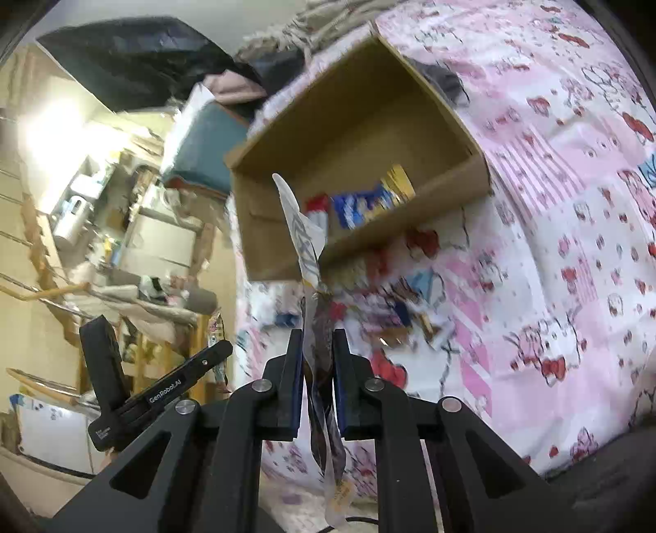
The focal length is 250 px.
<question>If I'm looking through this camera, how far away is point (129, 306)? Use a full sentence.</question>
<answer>Point (129, 306) is at a depth of 1206 mm.</answer>
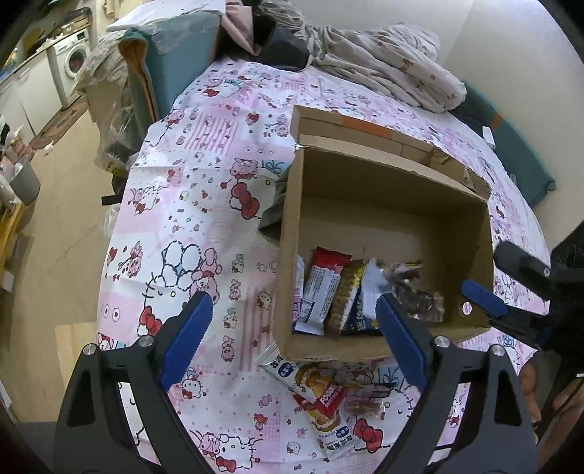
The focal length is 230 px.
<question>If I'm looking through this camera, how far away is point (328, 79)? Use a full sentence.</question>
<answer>Point (328, 79) is at a depth of 682 mm.</answer>
